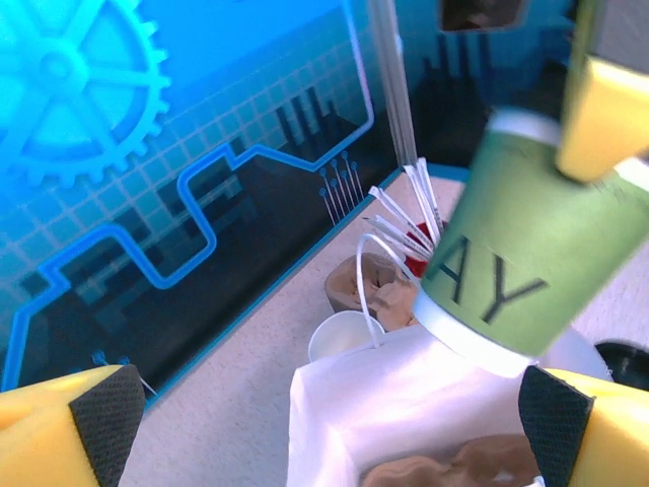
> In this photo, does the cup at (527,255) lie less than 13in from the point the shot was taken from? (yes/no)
Yes
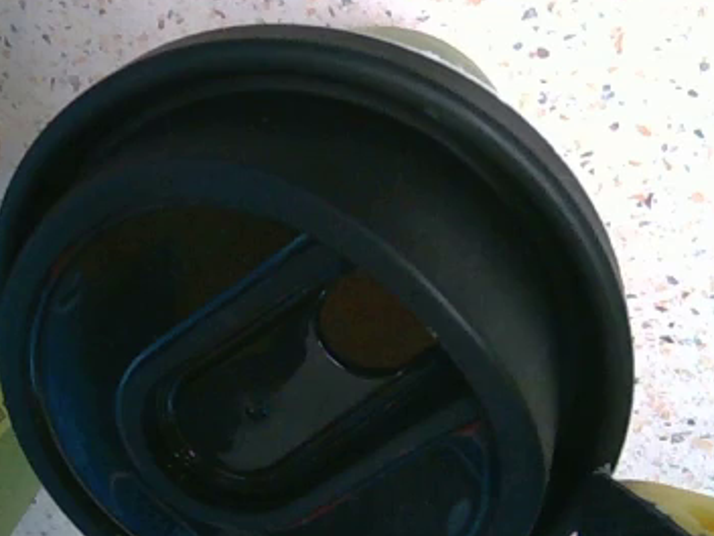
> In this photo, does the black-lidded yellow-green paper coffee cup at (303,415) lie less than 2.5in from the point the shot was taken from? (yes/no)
No
